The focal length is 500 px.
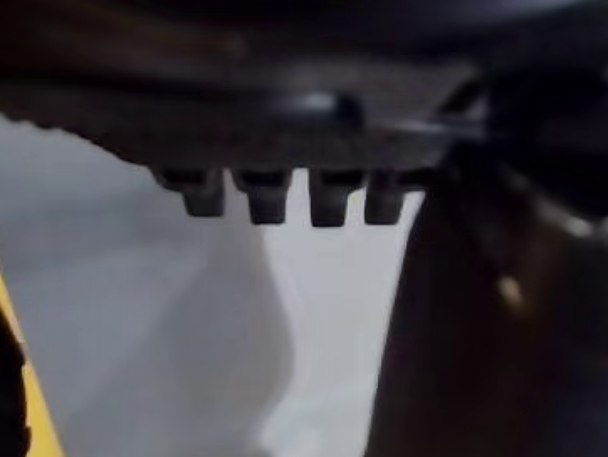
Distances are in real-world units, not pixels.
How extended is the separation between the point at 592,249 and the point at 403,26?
2.9 centimetres

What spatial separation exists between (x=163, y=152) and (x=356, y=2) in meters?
0.034

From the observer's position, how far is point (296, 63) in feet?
0.186

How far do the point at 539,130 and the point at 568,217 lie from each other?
1.5 cm

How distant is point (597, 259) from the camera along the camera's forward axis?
4.2 centimetres

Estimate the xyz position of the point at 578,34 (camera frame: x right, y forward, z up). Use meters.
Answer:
(0.028, 0.053, 0.020)

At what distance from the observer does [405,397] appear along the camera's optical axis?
0.209 feet

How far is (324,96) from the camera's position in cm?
5.9

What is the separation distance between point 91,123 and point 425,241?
0.144ft

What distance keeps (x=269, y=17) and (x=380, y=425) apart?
0.055 meters

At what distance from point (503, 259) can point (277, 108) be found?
31 mm

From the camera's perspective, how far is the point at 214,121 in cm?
6.4

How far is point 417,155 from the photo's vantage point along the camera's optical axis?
68mm

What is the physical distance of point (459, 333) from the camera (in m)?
0.055

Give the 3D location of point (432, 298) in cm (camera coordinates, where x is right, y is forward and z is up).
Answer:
(1.5, 6.0, -0.8)

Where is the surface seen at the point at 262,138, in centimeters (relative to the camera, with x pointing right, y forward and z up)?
(-0.5, 6.8, 1.2)

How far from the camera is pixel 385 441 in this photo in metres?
0.068

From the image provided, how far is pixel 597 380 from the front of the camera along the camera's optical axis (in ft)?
0.142
